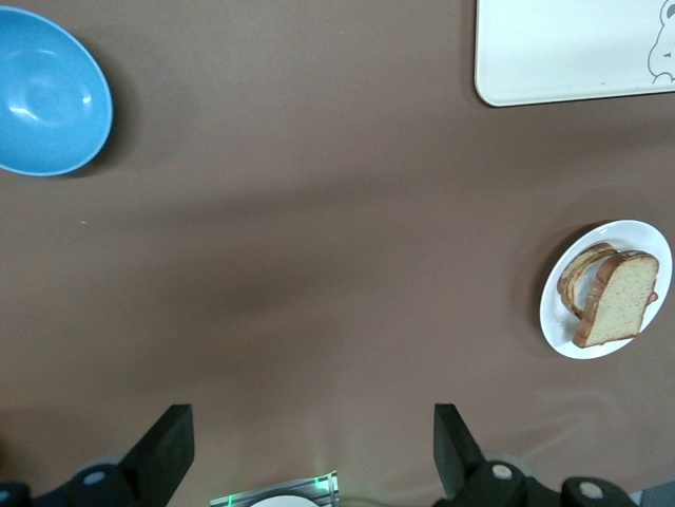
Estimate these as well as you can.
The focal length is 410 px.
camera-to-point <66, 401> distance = 50.4 centimetres.
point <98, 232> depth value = 44.7 centimetres.
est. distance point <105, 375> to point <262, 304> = 21.1 centimetres.
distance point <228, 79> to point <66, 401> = 43.5 centimetres.
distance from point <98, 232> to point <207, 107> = 18.3 centimetres.
